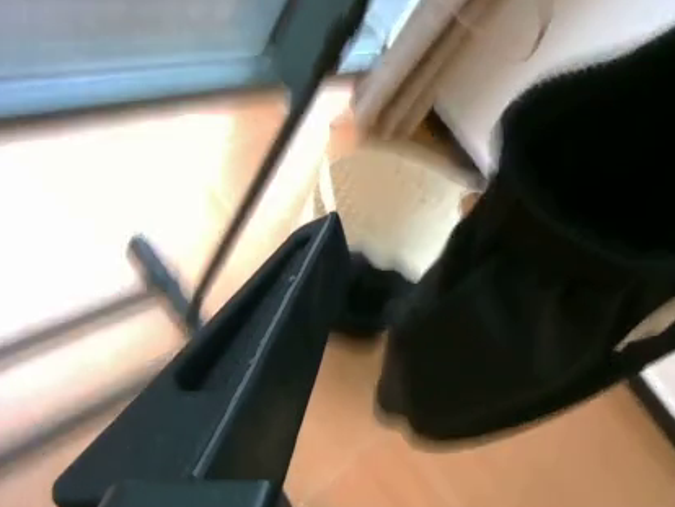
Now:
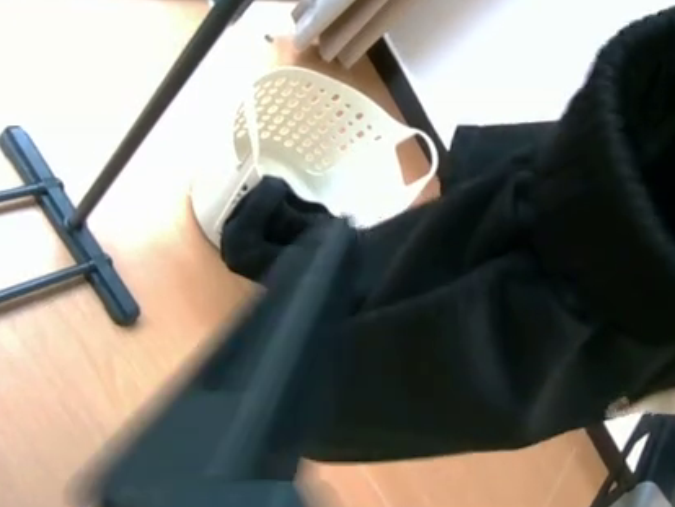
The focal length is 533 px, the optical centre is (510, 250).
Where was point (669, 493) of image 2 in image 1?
out of view
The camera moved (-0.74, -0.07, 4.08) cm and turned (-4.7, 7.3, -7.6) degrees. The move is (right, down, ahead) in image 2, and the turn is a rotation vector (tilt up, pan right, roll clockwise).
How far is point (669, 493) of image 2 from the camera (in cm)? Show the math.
Match in image 1: out of view, so can't triangulate
Depth ≈ 45.3 cm
